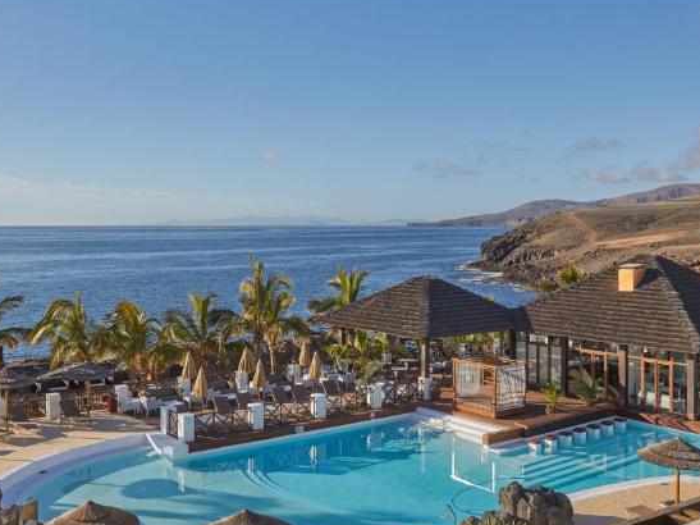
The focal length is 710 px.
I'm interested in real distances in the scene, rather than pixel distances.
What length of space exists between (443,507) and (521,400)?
7.15 meters

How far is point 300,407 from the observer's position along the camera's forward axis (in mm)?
21109

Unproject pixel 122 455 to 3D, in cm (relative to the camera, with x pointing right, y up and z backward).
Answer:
(-579, -487, -1751)

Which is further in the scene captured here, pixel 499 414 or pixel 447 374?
pixel 447 374

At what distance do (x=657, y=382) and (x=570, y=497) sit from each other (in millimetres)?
7873

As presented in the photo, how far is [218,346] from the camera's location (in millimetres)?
26014

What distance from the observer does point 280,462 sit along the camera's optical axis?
18005 millimetres

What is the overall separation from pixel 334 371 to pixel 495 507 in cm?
1044

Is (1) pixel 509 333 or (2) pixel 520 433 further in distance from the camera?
(1) pixel 509 333

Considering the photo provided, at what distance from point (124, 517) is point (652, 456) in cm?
963

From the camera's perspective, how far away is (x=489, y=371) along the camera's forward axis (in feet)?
71.5

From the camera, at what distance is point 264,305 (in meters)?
27.3

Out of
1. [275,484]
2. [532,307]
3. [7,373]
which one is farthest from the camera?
[532,307]

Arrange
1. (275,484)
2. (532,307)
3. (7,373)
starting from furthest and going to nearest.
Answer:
(532,307), (7,373), (275,484)

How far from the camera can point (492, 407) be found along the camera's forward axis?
21.0m

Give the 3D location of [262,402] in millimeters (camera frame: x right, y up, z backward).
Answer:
(-2580, -4061, -20521)

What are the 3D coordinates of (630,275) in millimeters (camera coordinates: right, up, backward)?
(8799, -397, -23742)

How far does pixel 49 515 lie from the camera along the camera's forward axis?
45.2 feet

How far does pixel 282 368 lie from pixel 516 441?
11676 millimetres

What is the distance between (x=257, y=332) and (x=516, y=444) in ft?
36.9

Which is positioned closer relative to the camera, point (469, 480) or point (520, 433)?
point (469, 480)

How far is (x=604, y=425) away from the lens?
2141 cm

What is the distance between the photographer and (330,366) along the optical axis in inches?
1055
